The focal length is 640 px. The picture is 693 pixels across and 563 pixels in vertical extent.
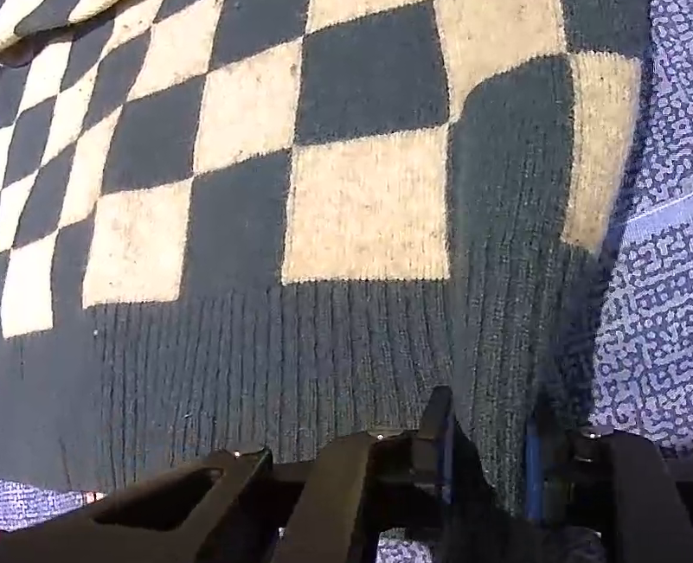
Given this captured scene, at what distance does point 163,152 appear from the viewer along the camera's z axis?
256 mm

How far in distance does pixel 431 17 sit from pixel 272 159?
0.235 ft

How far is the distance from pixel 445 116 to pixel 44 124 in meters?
0.267

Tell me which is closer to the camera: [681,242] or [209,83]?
[681,242]

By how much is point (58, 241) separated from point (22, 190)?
7.6cm

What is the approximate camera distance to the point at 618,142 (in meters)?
0.143

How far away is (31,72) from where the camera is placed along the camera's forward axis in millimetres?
374

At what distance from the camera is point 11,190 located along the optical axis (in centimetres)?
35.3

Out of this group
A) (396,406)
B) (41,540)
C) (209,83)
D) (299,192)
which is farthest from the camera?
(209,83)

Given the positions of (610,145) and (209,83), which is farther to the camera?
(209,83)

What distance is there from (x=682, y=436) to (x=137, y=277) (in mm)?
200

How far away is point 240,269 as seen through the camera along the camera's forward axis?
0.217 m

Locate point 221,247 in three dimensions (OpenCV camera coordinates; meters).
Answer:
(-0.044, -0.011, 0.224)

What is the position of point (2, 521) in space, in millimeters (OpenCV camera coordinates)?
(-203, 133, 312)

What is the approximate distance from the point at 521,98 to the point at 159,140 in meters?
0.162

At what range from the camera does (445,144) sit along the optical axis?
0.599ft

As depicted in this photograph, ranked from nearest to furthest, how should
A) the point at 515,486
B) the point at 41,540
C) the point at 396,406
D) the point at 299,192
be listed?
1. the point at 41,540
2. the point at 515,486
3. the point at 396,406
4. the point at 299,192

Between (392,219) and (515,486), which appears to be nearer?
(515,486)

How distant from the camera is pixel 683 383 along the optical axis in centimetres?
13.4

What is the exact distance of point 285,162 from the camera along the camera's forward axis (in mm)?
216

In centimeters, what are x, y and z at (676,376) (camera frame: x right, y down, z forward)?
(7.6, 2.3, 13.6)

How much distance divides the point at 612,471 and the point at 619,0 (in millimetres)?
126

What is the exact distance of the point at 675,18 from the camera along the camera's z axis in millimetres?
148
